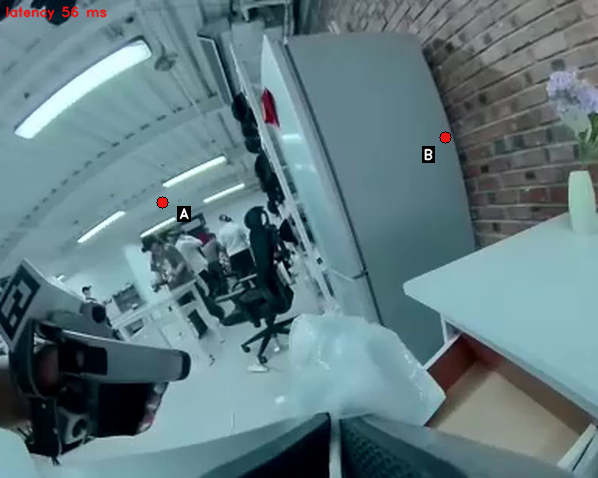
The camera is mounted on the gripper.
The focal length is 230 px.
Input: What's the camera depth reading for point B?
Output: about 0.808 metres
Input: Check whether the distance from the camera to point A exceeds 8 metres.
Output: no
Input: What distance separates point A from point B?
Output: about 4.382 metres
